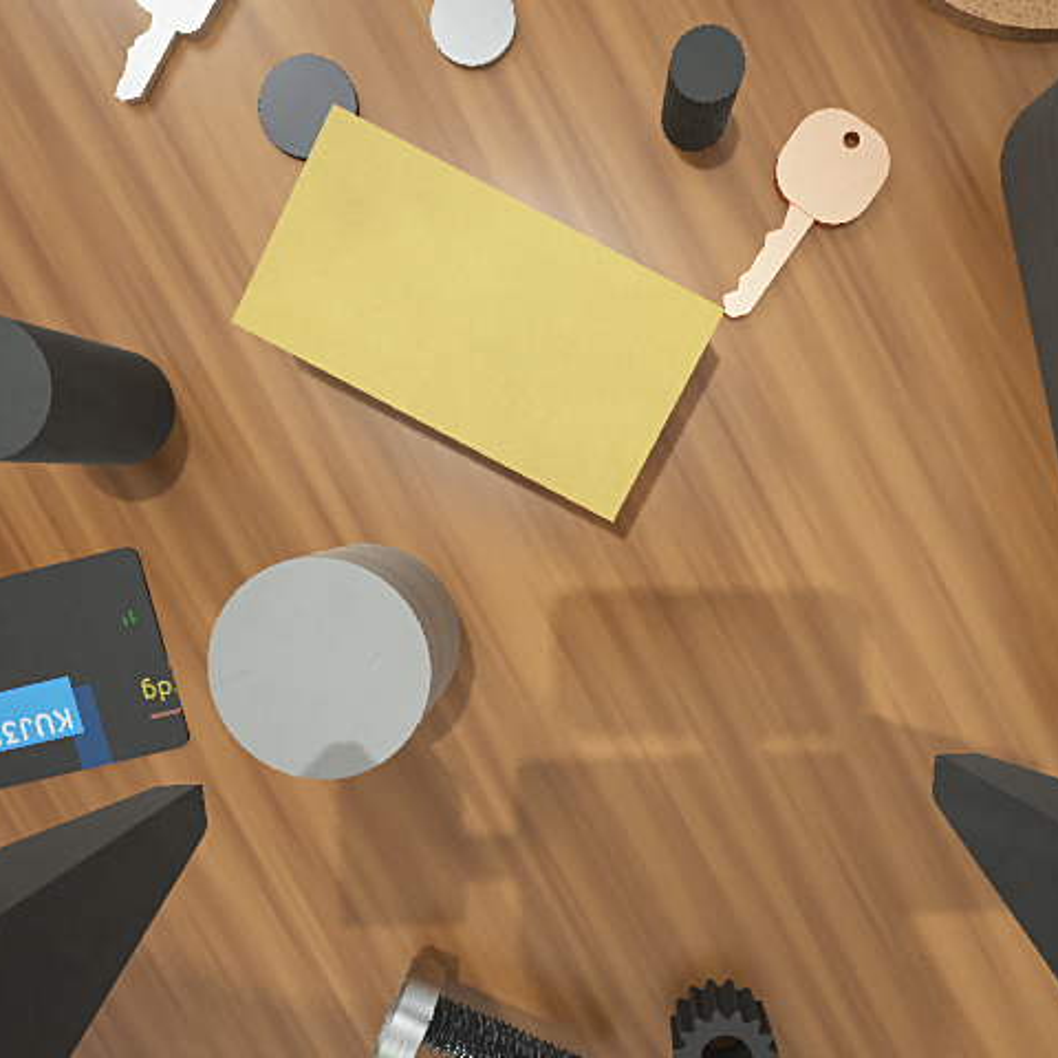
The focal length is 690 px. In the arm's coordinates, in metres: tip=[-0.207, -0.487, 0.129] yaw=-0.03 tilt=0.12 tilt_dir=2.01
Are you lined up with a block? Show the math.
Block: at (474, 314)
Spot straight below the gripper: (584, 657)
Gap right in the image: about -0.019 m
Gap up in the image: about 0.080 m
Image right, in the arm's axes = (cos(yaw), sin(yaw)) = (cos(-0.03), sin(-0.03)) = (1.000, -0.030)
Image up, in the arm's axes = (-sin(yaw), cos(yaw)) = (0.030, 1.000)
Move = gap right * image right + gap up * image up = -0.019 * (1.000, -0.030) + 0.080 * (0.030, 1.000) = (-0.017, 0.081) m
New position = tip + move = (-0.207, -0.487) + (-0.017, 0.081) = (-0.224, -0.406) m
Distance to move = sqrt((-0.017)^2 + 0.081^2) = 0.083 m
Lined up (within 0.02 m)? 0.083 >= 0.02, so no
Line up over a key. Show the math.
Key: at (814, 192)
Spot straight below the gripper: (584, 657)
Gap right in the image: about 0.058 m
Gap up in the image: about 0.110 m
Image right, in the arm's axes = (cos(yaw), sin(yaw)) = (cos(-0.03), sin(-0.03)) = (1.000, -0.030)
Image up, in the arm's axes = (-sin(yaw), cos(yaw)) = (0.030, 1.000)
Move = gap right * image right + gap up * image up = 0.058 * (1.000, -0.030) + 0.110 * (0.030, 1.000) = (0.061, 0.108) m
New position = tip + move = (-0.207, -0.487) + (0.061, 0.108) = (-0.146, -0.379) m
Distance to move = sqrt(0.061^2 + 0.108^2) = 0.124 m
Already lined up (within 0.02 m)? 0.124 >= 0.02, so no
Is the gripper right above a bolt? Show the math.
Bolt: at (448, 1023)
Spot straight below the gripper: (584, 657)
Gap right in the image: about -0.036 m
Gap up in the image: about -0.086 m
Image right, in the arm's axes = (cos(yaw), sin(yaw)) = (cos(-0.03), sin(-0.03)) = (1.000, -0.030)
Image up, in the arm's axes = (-sin(yaw), cos(yaw)) = (0.030, 1.000)
Move = gap right * image right + gap up * image up = -0.036 * (1.000, -0.030) + (-0.086) * (0.030, 1.000) = (-0.039, -0.085) m
New position = tip + move = (-0.207, -0.487) + (-0.039, -0.085) = (-0.246, -0.572) m
Distance to move = sqrt((-0.039)^2 + (-0.085)^2) = 0.094 m
Lined up (within 0.02 m)? 0.094 >= 0.02, so no
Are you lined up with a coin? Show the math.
Coin: at (303, 102)
Spot straight below the gripper: (584, 657)
Gap right in the image: about -0.063 m
Gap up in the image: about 0.138 m
Image right, in the arm's axes = (cos(yaw), sin(yaw)) = (cos(-0.03), sin(-0.03)) = (1.000, -0.030)
Image up, in the arm's axes = (-sin(yaw), cos(yaw)) = (0.030, 1.000)
Move = gap right * image right + gap up * image up = -0.063 * (1.000, -0.030) + 0.138 * (0.030, 1.000) = (-0.059, 0.140) m
New position = tip + move = (-0.207, -0.487) + (-0.059, 0.140) = (-0.266, -0.347) m
Distance to move = sqrt((-0.059)^2 + 0.140^2) = 0.152 m
Lined up (within 0.02 m)? 0.152 >= 0.02, so no
